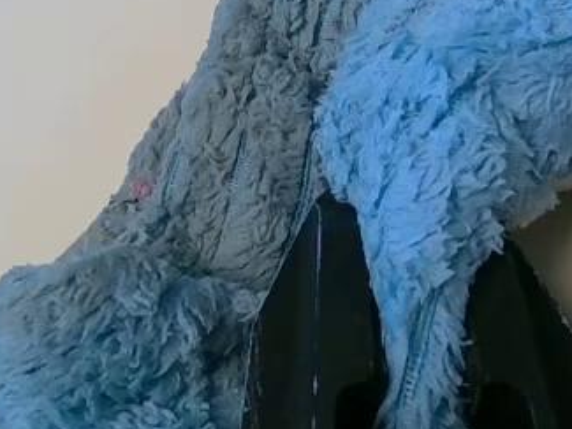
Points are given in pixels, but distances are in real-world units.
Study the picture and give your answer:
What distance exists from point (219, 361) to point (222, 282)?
12 mm

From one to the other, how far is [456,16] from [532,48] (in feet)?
0.038

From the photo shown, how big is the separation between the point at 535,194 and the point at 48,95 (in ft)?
0.440

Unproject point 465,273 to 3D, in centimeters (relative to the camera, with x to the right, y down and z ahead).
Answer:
(2.2, 0.7, 8.5)

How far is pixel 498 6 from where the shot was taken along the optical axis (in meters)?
0.094

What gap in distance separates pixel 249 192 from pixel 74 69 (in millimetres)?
91

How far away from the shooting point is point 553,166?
0.092 metres

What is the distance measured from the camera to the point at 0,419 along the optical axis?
10.3cm

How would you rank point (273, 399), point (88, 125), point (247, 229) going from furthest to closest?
point (88, 125)
point (247, 229)
point (273, 399)

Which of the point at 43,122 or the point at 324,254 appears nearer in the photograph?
the point at 324,254

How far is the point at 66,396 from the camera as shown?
3.96 inches

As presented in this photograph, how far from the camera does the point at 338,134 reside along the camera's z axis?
0.099 metres

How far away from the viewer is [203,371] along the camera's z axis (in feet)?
0.347

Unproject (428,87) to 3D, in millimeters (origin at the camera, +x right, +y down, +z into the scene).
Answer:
(19, -17, 89)

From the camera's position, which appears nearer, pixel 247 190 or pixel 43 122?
pixel 247 190

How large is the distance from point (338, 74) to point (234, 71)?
0.077ft

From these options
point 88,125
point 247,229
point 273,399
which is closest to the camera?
point 273,399

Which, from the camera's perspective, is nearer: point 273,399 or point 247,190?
point 273,399

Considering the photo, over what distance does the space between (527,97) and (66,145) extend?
120 millimetres

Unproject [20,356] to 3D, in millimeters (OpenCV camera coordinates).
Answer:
(-37, 19, 101)

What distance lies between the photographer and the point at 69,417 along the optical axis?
10.0 centimetres

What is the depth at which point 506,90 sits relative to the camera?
0.290ft

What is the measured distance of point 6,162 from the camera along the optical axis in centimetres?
18.0
